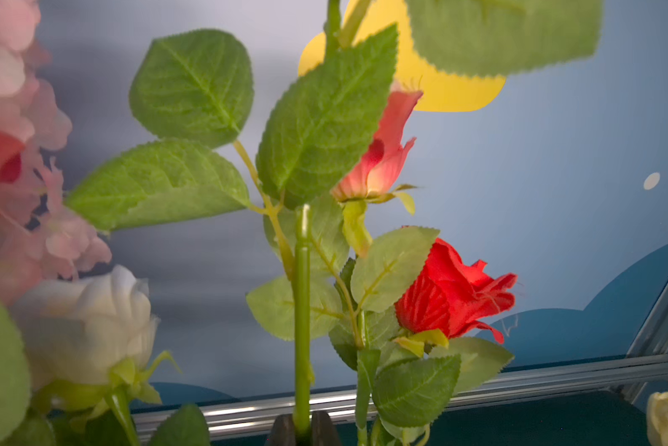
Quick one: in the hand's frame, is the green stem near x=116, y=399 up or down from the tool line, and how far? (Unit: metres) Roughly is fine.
For the arm to point straight at the green stem near x=116, y=399, its up/down shift in the end effector's frame is 0.03 metres down.
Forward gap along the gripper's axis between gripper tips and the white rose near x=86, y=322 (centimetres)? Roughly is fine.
The remaining forward travel before the fingers are even with the white rose near x=86, y=322 is 3 centimetres.
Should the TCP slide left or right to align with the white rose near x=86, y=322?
To line up with the white rose near x=86, y=322, the gripper must shift left.
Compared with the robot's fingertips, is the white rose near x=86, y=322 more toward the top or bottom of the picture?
The white rose near x=86, y=322 is nearer the top of the picture than the robot's fingertips.
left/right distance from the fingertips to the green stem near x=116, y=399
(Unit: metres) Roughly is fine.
The left/right gap between the gripper fingers and the green stem near x=116, y=399 measures 0.09 metres left.
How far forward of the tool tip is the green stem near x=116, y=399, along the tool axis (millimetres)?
The green stem near x=116, y=399 lies ahead of the gripper tips, along the gripper axis, by 25 millimetres.
